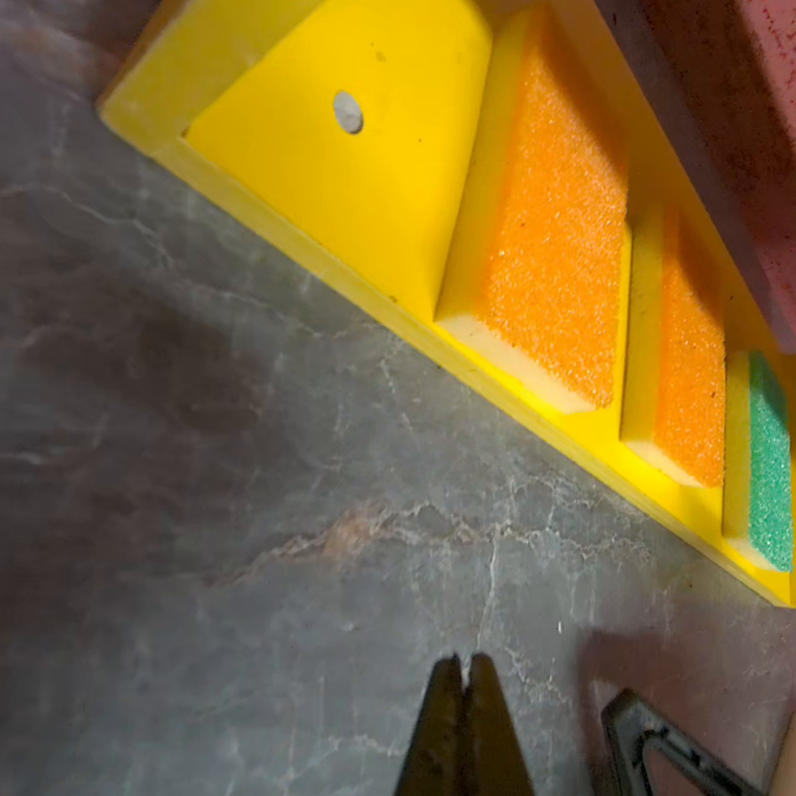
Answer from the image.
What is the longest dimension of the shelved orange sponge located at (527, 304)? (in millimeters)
About 115 mm.
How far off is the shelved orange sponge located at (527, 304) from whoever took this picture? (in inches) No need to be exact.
About 7 in.
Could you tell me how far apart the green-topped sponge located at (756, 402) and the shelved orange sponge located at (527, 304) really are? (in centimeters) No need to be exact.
About 25 cm.
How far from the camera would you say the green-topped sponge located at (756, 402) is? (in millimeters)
About 348 mm.
